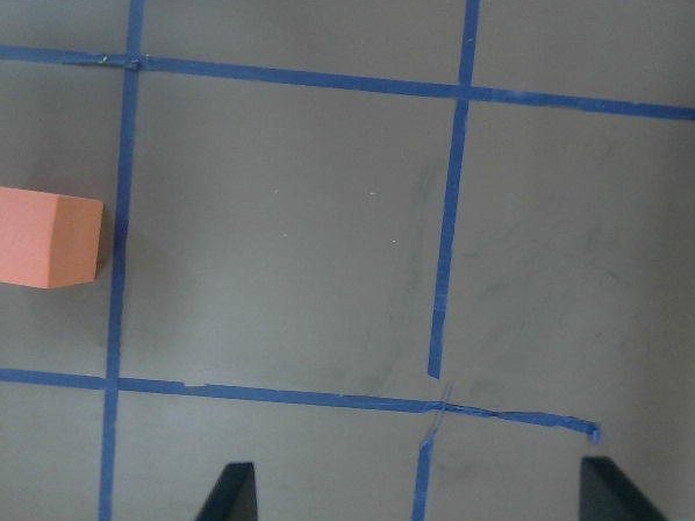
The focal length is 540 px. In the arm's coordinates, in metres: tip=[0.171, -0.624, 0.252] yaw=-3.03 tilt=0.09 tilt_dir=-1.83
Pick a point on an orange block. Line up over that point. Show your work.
Orange block: at (50, 230)
Where the gripper would land: (382, 347)
Error right in the image ≈ -0.212 m
Error up in the image ≈ 0.090 m
Image right, in the arm's axes = (cos(yaw), sin(yaw)) = (cos(-3.03), sin(-3.03)) = (-0.994, -0.111)
Image up, in the arm's axes = (-sin(yaw), cos(yaw)) = (0.111, -0.994)
Move = error right · image right + error up · image up = -0.212 · (-0.994, -0.111) + 0.090 · (0.111, -0.994) = (0.221, -0.066) m
New position = tip + move = (0.171, -0.624) + (0.221, -0.066) = (0.392, -0.690) m
Distance to move = √(0.221² + (-0.066)²) = 0.231 m
Lined up to begin with (within 0.02 m)? 0.231 ≥ 0.02, so no
